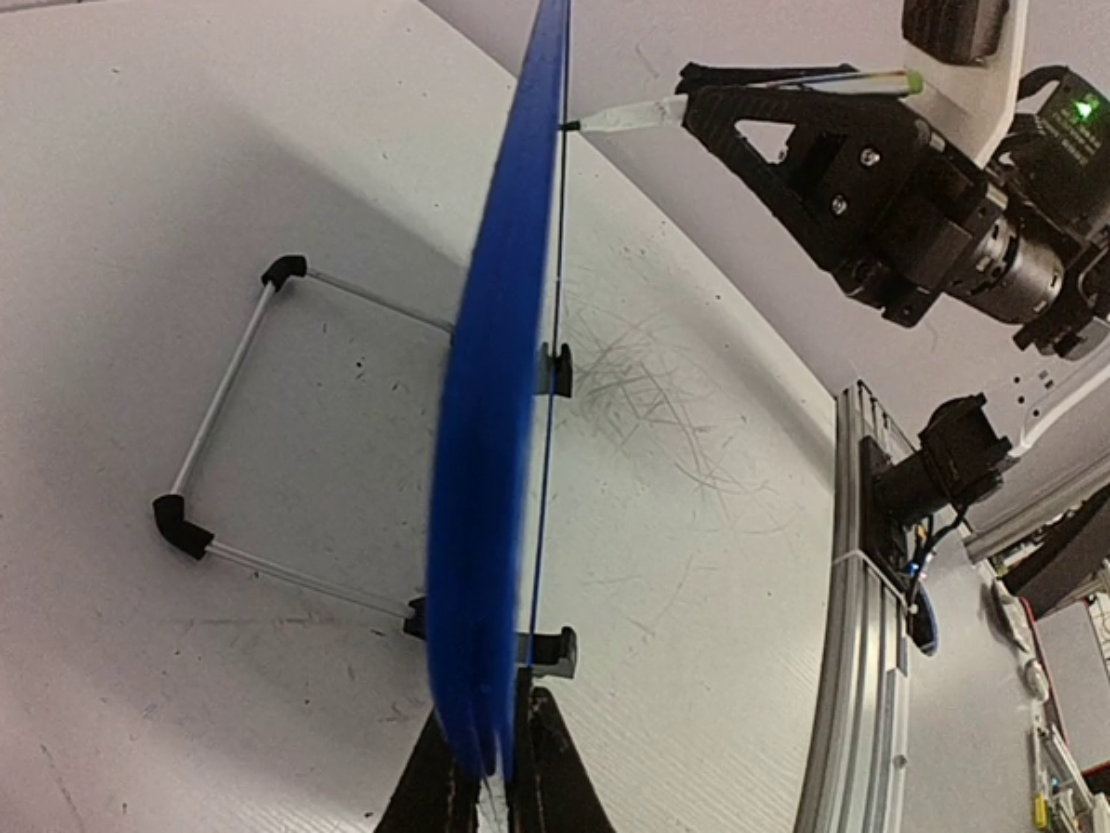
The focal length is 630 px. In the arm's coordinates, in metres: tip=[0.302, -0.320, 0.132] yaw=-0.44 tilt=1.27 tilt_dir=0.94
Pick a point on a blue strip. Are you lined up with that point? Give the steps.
Blue strip: pixel (484, 432)
Spot straight below the gripper: (288, 778)
Offset right in the image ≈ -0.037 m, ignoring height (the point only appears right of the landing spot because of the viewpoint)
Offset up in the image ≈ 0.004 m
Image right, in the arm's axes = (cos(yaw), sin(yaw)) = (cos(-0.44), sin(-0.44)) = (0.905, -0.426)
Image up, in the arm's axes = (-sin(yaw), cos(yaw)) = (0.426, 0.905)
Move = offset right × image right + offset up × image up = -0.037 × (0.905, -0.426) + 0.004 × (0.426, 0.905) = (-0.032, 0.019) m
New position = tip + move = (0.302, -0.320) + (-0.032, 0.019) = (0.270, -0.301) m
Distance to move = √((-0.032)² + 0.019²) = 0.037 m
Lined up (within 0.02 m)? 0.037 ≥ 0.02, so no
